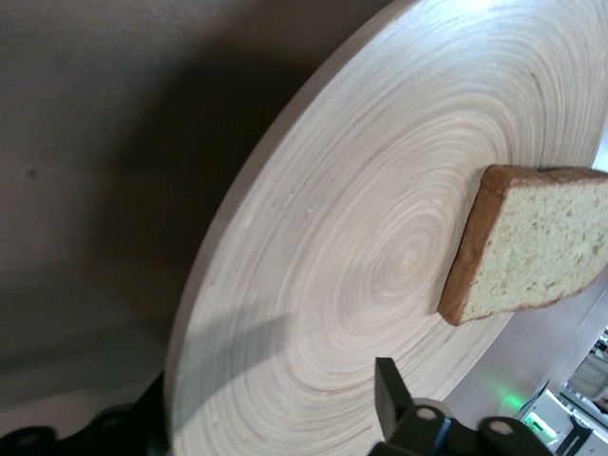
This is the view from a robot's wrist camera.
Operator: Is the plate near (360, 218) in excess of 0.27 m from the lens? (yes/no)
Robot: No.
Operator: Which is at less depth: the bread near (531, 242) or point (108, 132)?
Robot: The closer one is point (108, 132).
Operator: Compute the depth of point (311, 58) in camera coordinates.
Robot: Depth: 13.3 cm.
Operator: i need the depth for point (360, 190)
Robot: About 13.9 cm.
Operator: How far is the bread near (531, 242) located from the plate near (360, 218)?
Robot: Best guess: 14.0 cm.
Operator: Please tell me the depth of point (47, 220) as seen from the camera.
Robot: Its depth is about 10.7 cm.
